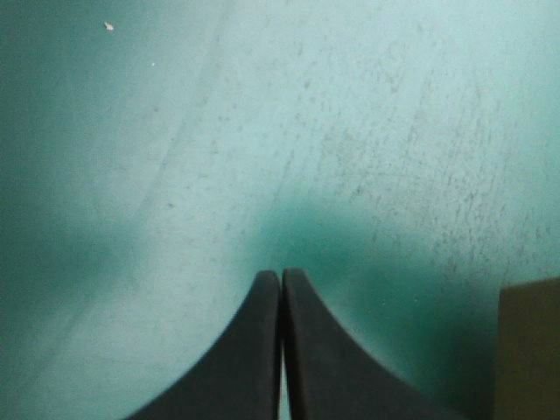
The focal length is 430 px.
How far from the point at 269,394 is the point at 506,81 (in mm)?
393

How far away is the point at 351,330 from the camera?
295mm

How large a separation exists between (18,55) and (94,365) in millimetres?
154

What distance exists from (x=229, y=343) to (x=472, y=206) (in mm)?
324

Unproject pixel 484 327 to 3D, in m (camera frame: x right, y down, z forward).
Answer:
(0.171, 0.115, 0.360)

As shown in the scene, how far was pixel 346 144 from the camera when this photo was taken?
29.7cm

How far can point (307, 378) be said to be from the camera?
0.226 feet

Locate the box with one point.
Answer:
(528, 350)

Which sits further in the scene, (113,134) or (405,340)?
(405,340)

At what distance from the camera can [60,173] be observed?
21.3 cm

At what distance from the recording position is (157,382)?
23.2 cm

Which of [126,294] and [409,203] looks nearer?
[126,294]

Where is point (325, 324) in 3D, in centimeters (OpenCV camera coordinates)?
(1.0, 2.7, 8.7)

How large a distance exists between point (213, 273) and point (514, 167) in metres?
0.288

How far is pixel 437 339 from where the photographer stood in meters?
0.333

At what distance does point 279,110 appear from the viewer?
0.894ft

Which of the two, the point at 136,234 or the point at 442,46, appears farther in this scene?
the point at 442,46

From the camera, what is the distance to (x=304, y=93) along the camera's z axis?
281 mm
